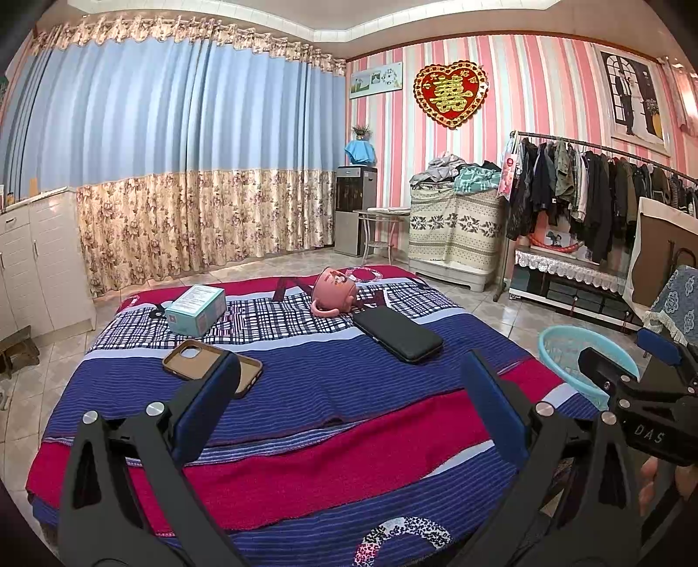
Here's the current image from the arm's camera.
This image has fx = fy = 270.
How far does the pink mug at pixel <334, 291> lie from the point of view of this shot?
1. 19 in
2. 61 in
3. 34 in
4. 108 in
1

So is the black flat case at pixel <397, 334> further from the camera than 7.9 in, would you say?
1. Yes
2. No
1

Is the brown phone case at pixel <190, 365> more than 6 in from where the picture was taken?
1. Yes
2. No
1

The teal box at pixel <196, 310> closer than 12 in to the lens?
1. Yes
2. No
2

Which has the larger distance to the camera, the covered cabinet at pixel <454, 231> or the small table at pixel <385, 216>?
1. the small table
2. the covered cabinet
1

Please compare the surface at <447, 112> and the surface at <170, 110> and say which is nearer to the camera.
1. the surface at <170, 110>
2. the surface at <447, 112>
1

